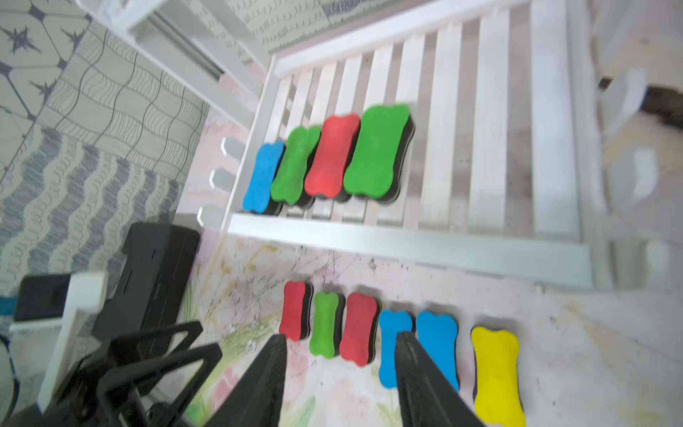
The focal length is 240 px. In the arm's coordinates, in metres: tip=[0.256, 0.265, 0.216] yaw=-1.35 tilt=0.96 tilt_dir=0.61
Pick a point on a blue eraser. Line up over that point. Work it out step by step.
Blue eraser: at (437, 328)
Going straight down, the gripper lands at: (425, 329)
Offset right in the picture ≈ 0.013 m
Offset up in the picture ≈ 0.001 m
Picture right, in the arm's axes = (cos(yaw), sin(yaw)) = (cos(-1.35), sin(-1.35)) = (0.219, -0.976)
Picture up, in the arm's axes = (-sin(yaw), cos(yaw)) = (0.976, 0.219)
Move = offset right × picture right + offset up × picture up = 0.013 × (0.219, -0.976) + 0.001 × (0.976, 0.219) = (0.004, -0.012) m
New position = tip + move = (0.256, 0.265) + (0.004, -0.012) = (0.260, 0.253) m
Distance to move = √(0.004² + (-0.012)²) = 0.013 m
Lined up to begin with (within 0.02 m)? 0.013 < 0.02, so yes
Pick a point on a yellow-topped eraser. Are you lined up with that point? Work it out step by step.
Yellow-topped eraser: at (496, 344)
Going straight down, the gripper lands at: (425, 329)
Offset right in the picture ≈ 0.060 m
Offset up in the picture ≈ -0.009 m
Picture right, in the arm's axes = (cos(yaw), sin(yaw)) = (cos(-1.35), sin(-1.35)) = (0.219, -0.976)
Picture up, in the arm's axes = (-sin(yaw), cos(yaw)) = (0.976, 0.219)
Move = offset right × picture right + offset up × picture up = 0.060 × (0.219, -0.976) + (-0.009) × (0.976, 0.219) = (0.004, -0.061) m
New position = tip + move = (0.256, 0.265) + (0.004, -0.061) = (0.260, 0.204) m
Distance to move = √(0.004² + (-0.061)²) = 0.061 m
Lined up (within 0.02 m)? 0.061 ≥ 0.02, so no
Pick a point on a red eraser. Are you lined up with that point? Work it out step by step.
Red eraser: at (356, 347)
Going straight down, the gripper lands at: (425, 329)
Offset right in the picture ≈ -0.078 m
Offset up in the picture ≈ -0.019 m
Picture right, in the arm's axes = (cos(yaw), sin(yaw)) = (cos(-1.35), sin(-1.35)) = (0.219, -0.976)
Picture up, in the arm's axes = (-sin(yaw), cos(yaw)) = (0.976, 0.219)
Move = offset right × picture right + offset up × picture up = -0.078 × (0.219, -0.976) + (-0.019) × (0.976, 0.219) = (-0.036, 0.072) m
New position = tip + move = (0.256, 0.265) + (-0.036, 0.072) = (0.220, 0.337) m
Distance to move = √((-0.036)² + 0.072²) = 0.080 m
Lined up (within 0.02 m)? 0.080 ≥ 0.02, so no
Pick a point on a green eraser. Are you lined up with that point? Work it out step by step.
Green eraser: at (302, 141)
Going straight down, the gripper lands at: (425, 329)
Offset right in the picture ≈ -0.066 m
Offset up in the picture ≈ 0.149 m
Picture right, in the arm's axes = (cos(yaw), sin(yaw)) = (cos(-1.35), sin(-1.35)) = (0.219, -0.976)
Picture up, in the arm's axes = (-sin(yaw), cos(yaw)) = (0.976, 0.219)
Move = offset right × picture right + offset up × picture up = -0.066 × (0.219, -0.976) + 0.149 × (0.976, 0.219) = (0.131, 0.097) m
New position = tip + move = (0.256, 0.265) + (0.131, 0.097) = (0.387, 0.362) m
Distance to move = √(0.131² + 0.097²) = 0.163 m
Lined up (within 0.02 m)? 0.163 ≥ 0.02, so no
